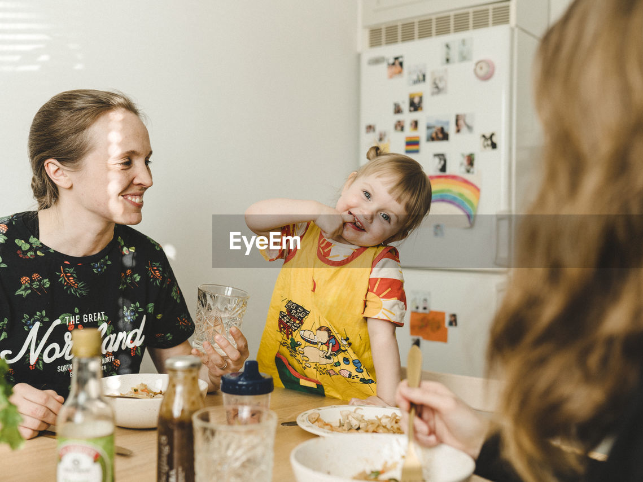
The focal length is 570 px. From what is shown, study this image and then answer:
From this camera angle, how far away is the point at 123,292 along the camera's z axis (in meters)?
1.42

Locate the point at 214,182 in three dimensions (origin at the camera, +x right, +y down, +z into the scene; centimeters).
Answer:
(-42, -23, 226)

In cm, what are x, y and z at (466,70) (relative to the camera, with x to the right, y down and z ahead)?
(65, -77, 258)

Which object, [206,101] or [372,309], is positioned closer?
[372,309]

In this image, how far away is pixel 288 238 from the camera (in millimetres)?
1594

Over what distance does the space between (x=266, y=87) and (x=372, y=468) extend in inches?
78.4

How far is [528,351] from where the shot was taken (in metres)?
0.55

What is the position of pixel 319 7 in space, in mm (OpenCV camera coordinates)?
(-11, -1102, 2705)

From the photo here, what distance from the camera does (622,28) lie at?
517 mm

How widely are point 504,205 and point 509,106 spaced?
0.43 m

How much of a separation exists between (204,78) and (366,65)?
3.38 feet

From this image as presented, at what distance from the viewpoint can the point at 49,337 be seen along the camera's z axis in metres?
1.29

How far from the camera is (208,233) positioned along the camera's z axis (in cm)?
222

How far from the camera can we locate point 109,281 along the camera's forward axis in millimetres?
1400

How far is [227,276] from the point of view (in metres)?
2.33

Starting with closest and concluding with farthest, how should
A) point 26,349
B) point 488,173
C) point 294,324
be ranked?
1. point 26,349
2. point 294,324
3. point 488,173

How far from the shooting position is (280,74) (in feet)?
8.32

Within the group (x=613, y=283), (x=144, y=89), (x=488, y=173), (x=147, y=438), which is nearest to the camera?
(x=613, y=283)

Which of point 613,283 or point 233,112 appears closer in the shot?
point 613,283

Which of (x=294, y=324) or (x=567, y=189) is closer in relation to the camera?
(x=567, y=189)

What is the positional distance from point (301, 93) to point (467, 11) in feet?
2.73

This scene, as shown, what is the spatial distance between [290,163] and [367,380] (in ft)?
4.54

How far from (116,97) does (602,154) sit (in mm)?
1233
